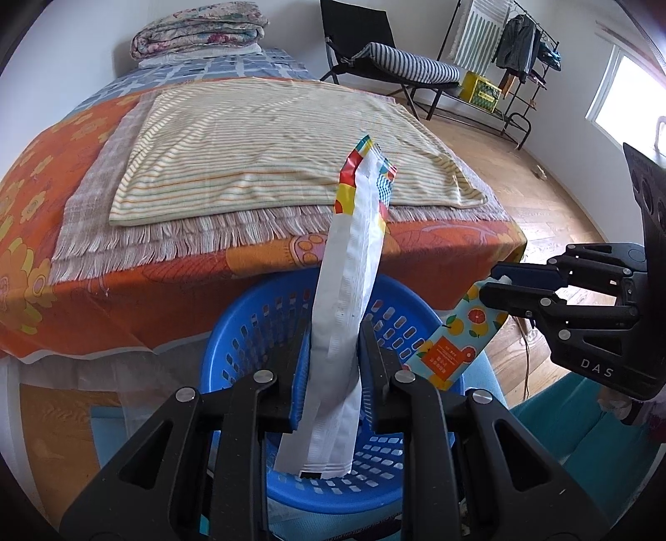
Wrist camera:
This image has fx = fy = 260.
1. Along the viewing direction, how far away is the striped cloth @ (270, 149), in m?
0.288 meters.
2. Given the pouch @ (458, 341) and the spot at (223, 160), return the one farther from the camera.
The spot at (223, 160).
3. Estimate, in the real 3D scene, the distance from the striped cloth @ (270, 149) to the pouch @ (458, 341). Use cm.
28.5 centimeters.
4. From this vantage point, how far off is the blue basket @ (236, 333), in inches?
9.4 inches.
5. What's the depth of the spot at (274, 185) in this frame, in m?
0.253 meters.
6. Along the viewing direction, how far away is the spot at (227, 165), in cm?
25.0 centimeters.
